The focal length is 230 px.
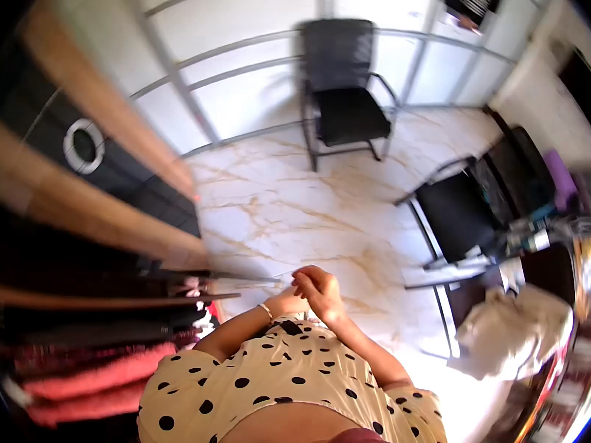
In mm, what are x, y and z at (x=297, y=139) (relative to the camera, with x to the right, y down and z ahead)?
(15, -653, 1714)

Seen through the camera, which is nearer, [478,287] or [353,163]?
[478,287]

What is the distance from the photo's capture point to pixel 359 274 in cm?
142.8

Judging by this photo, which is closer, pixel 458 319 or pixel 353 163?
pixel 458 319

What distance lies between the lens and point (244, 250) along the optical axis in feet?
5.096

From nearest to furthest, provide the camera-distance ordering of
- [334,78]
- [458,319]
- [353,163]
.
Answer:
1. [458,319]
2. [334,78]
3. [353,163]

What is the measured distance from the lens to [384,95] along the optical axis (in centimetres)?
114.2

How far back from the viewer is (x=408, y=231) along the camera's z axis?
143.4 centimetres

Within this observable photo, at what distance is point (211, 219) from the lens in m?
1.619

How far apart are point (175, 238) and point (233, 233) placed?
0.425 metres

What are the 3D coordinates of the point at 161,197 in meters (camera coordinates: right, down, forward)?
(-0.842, -0.150, 1.241)

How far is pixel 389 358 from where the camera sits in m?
0.357

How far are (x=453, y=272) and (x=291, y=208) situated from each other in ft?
3.982

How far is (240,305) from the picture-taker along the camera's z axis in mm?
1447

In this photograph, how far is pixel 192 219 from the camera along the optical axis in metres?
1.445

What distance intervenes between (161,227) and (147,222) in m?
0.110

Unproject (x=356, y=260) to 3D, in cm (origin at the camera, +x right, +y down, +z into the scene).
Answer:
(39.8, 25.8, 144.3)

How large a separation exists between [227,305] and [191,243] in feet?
1.644

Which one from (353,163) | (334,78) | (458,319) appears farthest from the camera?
(353,163)

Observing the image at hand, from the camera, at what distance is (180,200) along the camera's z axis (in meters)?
1.322

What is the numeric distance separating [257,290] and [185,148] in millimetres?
1253

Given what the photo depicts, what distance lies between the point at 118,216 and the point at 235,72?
3.692 ft

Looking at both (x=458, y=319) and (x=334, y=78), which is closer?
(x=458, y=319)
